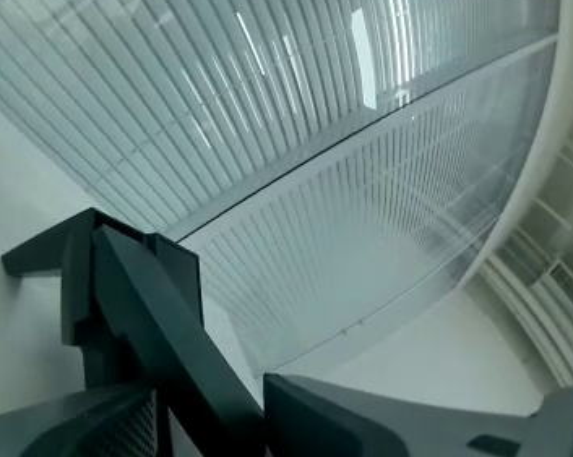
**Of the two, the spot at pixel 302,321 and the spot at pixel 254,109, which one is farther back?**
spot at pixel 302,321

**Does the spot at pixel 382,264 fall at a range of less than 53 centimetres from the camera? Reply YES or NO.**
NO.

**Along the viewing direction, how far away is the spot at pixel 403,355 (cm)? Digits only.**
204.9

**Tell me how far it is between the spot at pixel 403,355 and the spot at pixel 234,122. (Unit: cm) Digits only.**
240.7

